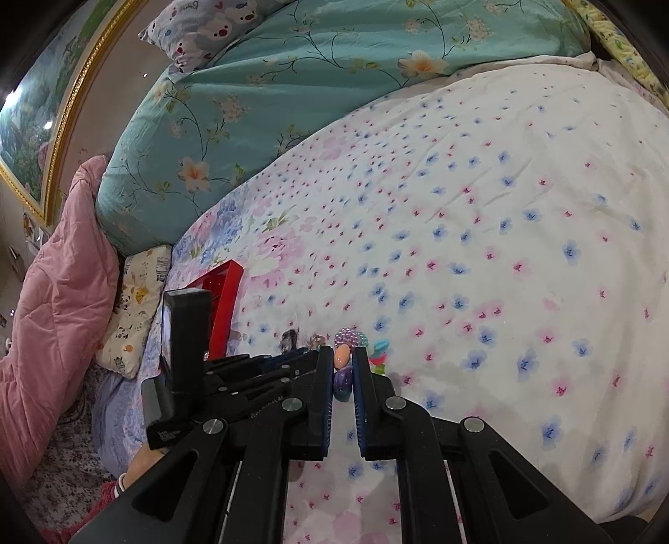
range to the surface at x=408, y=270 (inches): 9
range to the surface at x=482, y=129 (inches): 10
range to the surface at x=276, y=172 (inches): 20
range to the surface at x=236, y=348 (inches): 13
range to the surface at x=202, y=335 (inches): 6
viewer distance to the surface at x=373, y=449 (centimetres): 6
